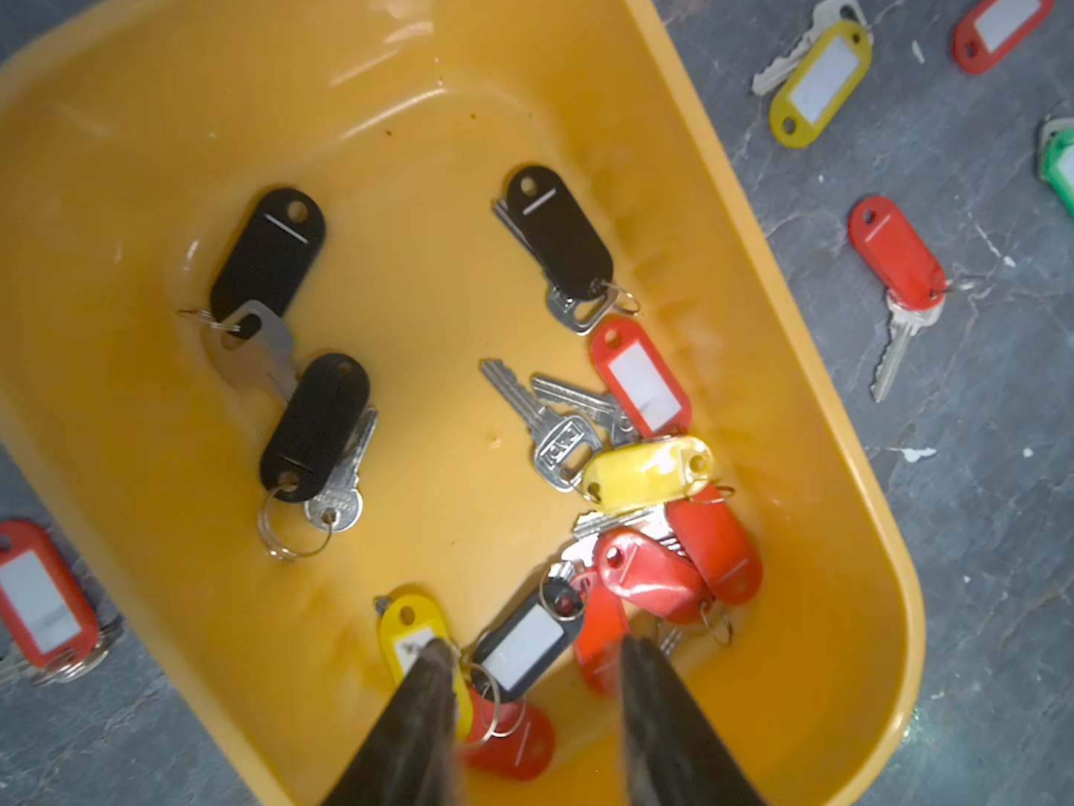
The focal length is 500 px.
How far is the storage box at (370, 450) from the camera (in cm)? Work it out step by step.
Real span ≈ 17.6 cm
Endpoints: (101, 578), (773, 260)
Span in pixels = √((773 − 101)² + (578 − 260)²) = 743 px
Depth = focal length × real span ÷ span in pixels = 500 × 17.6 ÷ 743 = 11.8 cm
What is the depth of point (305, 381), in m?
0.16
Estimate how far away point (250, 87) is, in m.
0.13
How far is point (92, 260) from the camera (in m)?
0.13
